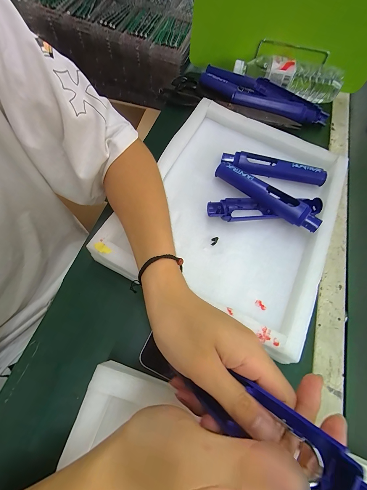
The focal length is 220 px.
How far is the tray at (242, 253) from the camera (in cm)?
34.1
